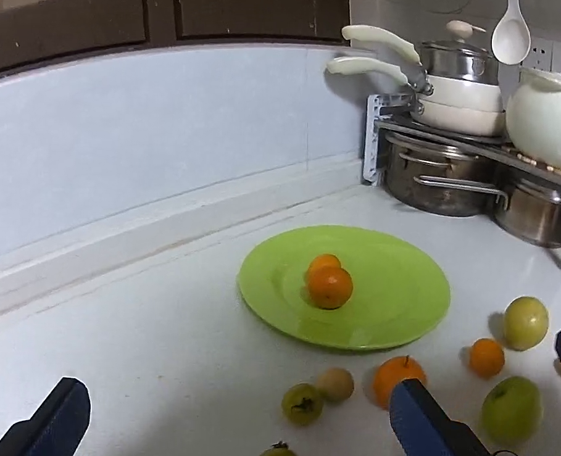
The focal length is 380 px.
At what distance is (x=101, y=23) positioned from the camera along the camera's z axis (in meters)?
0.392

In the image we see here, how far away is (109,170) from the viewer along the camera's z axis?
0.405 meters

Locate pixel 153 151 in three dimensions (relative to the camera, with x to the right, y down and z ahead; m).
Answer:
(-0.151, -0.095, 0.435)

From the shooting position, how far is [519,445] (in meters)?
0.212

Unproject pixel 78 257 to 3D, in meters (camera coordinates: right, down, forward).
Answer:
(-0.233, 0.029, 0.396)

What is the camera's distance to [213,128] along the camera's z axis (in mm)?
479

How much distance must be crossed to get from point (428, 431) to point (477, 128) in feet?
1.836

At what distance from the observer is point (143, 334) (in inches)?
12.89

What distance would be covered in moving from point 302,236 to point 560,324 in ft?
1.099

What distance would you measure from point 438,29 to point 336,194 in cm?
38.1

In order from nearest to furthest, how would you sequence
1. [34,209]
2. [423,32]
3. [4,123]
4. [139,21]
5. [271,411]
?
[271,411] < [4,123] < [34,209] < [139,21] < [423,32]

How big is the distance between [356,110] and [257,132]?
22.1cm

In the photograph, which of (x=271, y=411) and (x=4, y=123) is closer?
(x=271, y=411)

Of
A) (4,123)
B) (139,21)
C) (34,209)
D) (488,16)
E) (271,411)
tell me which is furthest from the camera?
(488,16)

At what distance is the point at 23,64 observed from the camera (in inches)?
13.58

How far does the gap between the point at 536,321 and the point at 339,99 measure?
1.514 ft

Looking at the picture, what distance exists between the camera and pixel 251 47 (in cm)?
47.5

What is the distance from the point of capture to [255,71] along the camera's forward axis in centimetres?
49.2

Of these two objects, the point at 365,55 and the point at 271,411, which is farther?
the point at 365,55

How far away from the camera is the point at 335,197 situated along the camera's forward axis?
0.637 meters

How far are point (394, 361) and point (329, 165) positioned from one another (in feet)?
1.414

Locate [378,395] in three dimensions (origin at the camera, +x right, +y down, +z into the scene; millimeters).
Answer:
(74, 120, 252)

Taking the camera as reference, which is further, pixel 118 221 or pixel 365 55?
pixel 365 55
